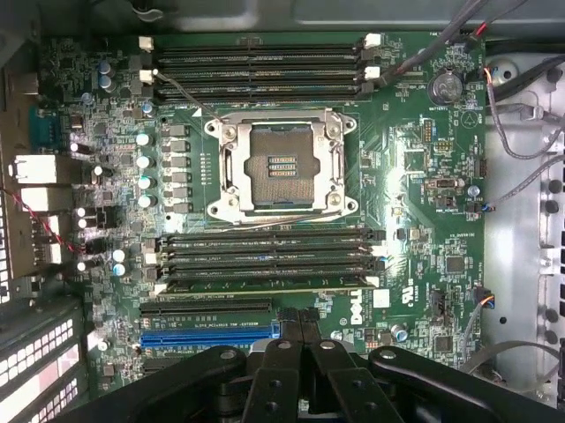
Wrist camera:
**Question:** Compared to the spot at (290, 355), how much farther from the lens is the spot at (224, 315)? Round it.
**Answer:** about 0.14 m

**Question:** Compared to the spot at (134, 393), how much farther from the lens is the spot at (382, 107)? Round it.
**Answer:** about 0.16 m

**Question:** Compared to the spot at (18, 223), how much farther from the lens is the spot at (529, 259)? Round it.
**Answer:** about 0.05 m

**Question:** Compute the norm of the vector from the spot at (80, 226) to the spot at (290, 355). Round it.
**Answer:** about 0.19 m

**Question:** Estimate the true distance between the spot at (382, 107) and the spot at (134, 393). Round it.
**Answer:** about 0.22 m

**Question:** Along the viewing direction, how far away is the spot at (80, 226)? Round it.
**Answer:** about 0.23 m

